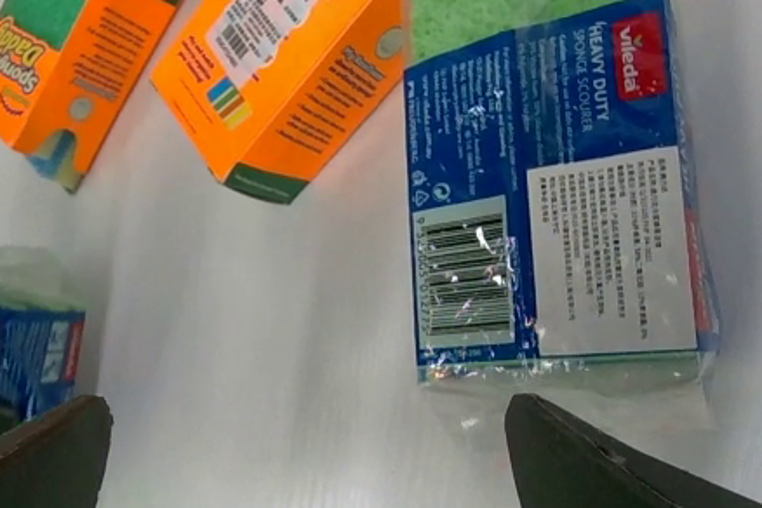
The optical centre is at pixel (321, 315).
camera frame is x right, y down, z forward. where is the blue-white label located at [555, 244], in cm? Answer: (6.0, -1.8, 17.5)
